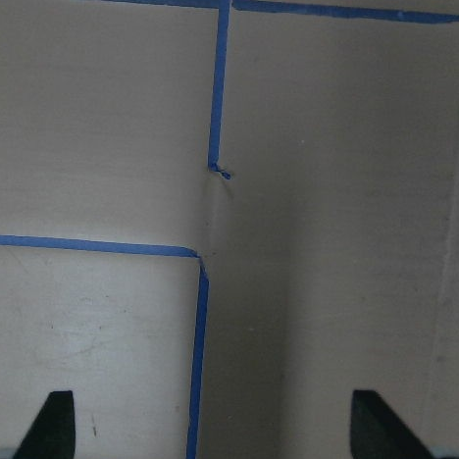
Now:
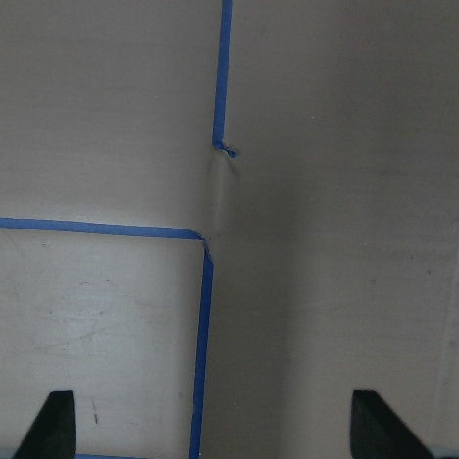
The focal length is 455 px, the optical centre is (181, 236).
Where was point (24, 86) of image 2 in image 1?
[29, 111]
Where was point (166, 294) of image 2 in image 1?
[163, 310]
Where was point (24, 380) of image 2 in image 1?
[25, 393]
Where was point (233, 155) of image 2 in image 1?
[228, 177]
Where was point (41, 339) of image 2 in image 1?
[42, 353]
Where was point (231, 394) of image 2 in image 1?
[226, 408]
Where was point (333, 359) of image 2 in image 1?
[325, 373]
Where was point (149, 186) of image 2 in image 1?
[148, 206]
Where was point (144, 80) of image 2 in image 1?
[144, 106]
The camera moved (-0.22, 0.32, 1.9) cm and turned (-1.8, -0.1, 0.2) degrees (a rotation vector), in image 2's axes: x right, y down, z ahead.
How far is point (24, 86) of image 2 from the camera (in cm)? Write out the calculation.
Same point in image 1: (29, 111)
Lens distortion: small
With the camera's turn undone = (29, 111) rotated by (1.8, 0.1, -0.2) degrees = (28, 96)
Disparity in y = 96 - 86 = 10 px
Pixels from centre = 96 - 236 = -140 px
Depth = (focal length · move down - pixels from centre · move ahead) / disparity = (455 · 0.32 - (-140) · 1.9) / 10 = (145.6 - (-266)) / 10 = 411.6 / 10 = 41.2 cm
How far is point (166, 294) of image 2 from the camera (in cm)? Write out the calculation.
Same point in image 1: (163, 310)
Lens distortion: small
With the camera's turn undone = (163, 310) rotated by (1.8, 0.1, -0.2) degrees = (164, 295)
Disparity in x = 164 - 166 = -2 px, too small to triangulate
Depth by eye ≈ 44.4 cm
